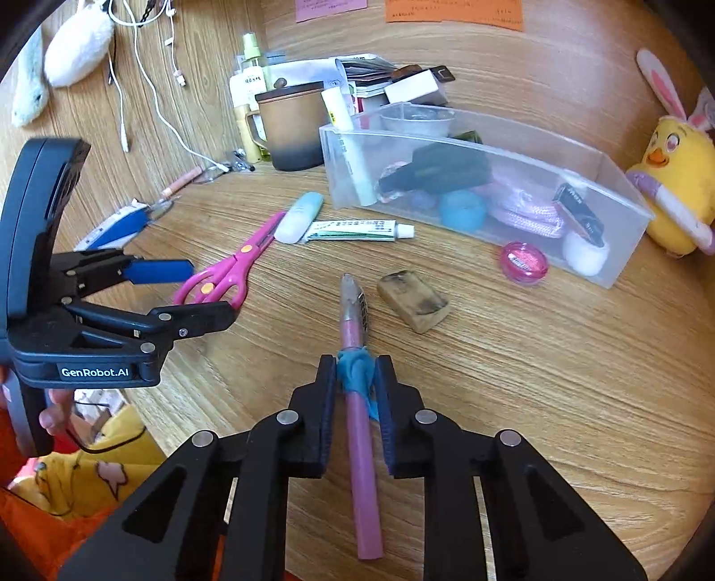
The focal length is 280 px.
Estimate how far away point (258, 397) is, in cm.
12.6
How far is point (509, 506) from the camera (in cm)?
4.3
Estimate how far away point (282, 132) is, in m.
0.289
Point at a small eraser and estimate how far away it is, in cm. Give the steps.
Pixel: (410, 297)
Edges: (397, 314), (426, 284)
Size in the image = √((426 - 397)² + (314 - 284)²) = 42 px
Real size ≈ 2.4 cm
Depth = focal length × real size / size in the image = 280 × 2.4 / 42 = 16.0 cm
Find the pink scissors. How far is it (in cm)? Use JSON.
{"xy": [212, 283], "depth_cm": 18.2}
